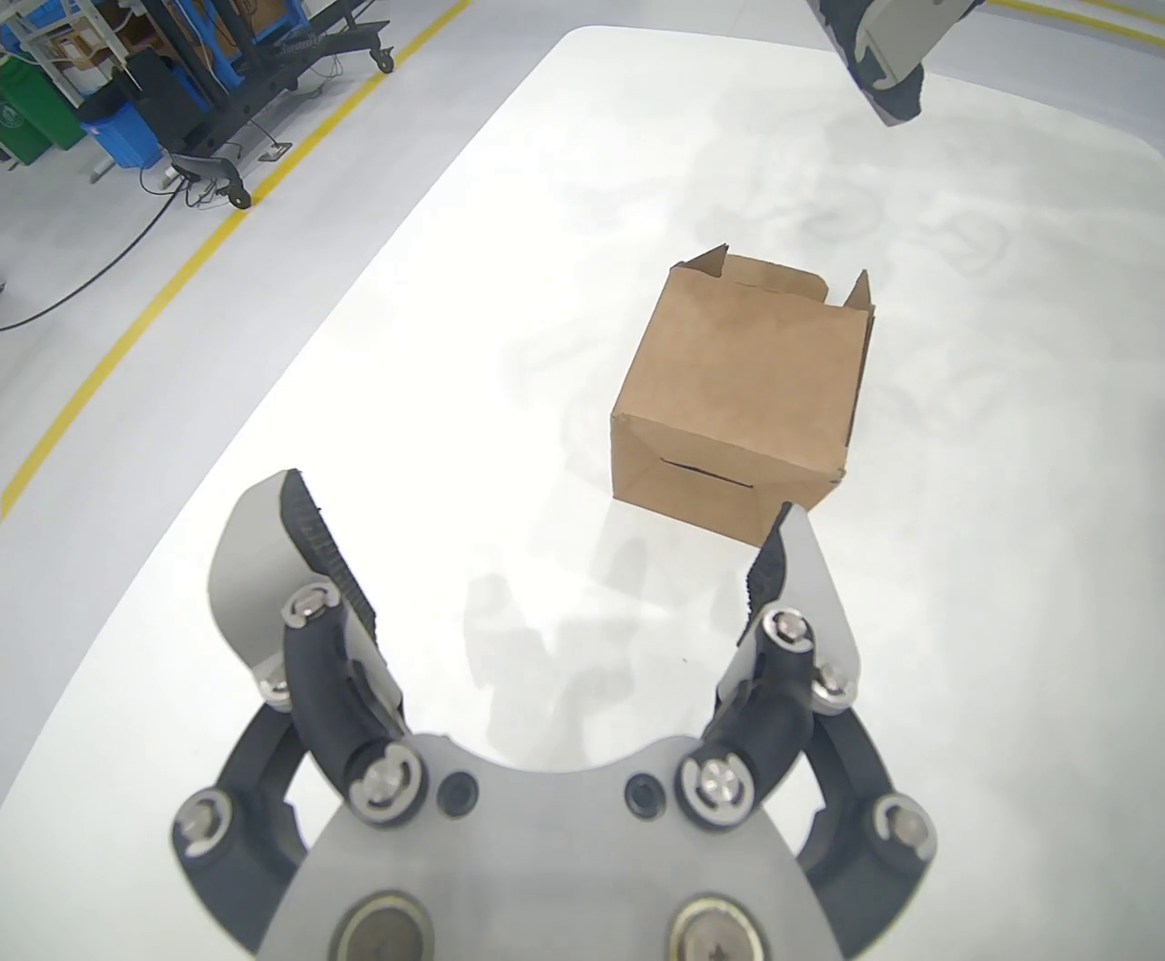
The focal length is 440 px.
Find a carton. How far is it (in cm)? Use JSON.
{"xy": [738, 399], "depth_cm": 15.5}
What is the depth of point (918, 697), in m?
0.180
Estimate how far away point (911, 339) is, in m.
0.252
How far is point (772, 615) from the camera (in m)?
0.084
